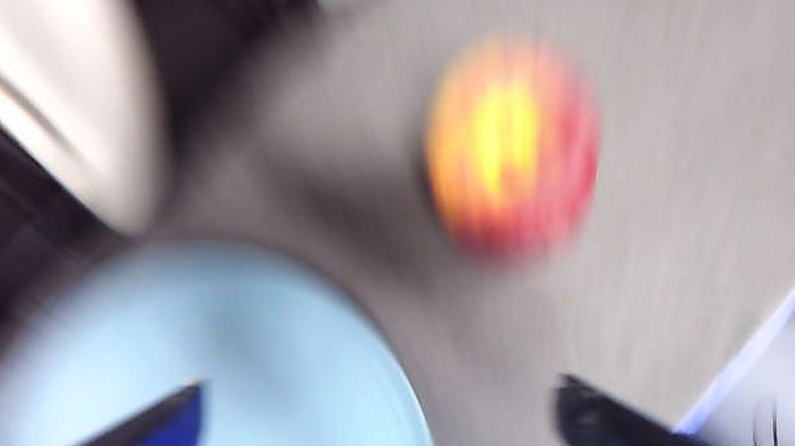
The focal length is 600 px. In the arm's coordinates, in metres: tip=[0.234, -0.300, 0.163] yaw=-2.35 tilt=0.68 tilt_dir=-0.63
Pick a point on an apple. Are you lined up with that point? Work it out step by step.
Apple: at (512, 144)
Spot straight below the gripper: (425, 435)
Error right in the picture ≈ 0.042 m
Error up in the picture ≈ 0.106 m
Picture right, in the arm's axes = (cos(yaw), sin(yaw)) = (cos(-2.35), sin(-2.35)) = (-0.703, -0.711)
Picture up, in the arm's axes = (-sin(yaw), cos(yaw)) = (0.711, -0.703)
Move = error right * picture right + error up * picture up = 0.042 * (-0.703, -0.711) + 0.106 * (0.711, -0.703) = (0.046, -0.104) m
Goal = tip + move = (0.234, -0.300) + (0.046, -0.104) = (0.280, -0.404) m
Distance to move = sqrt(0.046^2 + (-0.104)^2) = 0.114 m
Lined up (within 0.02 m)? 0.114 >= 0.02, so no
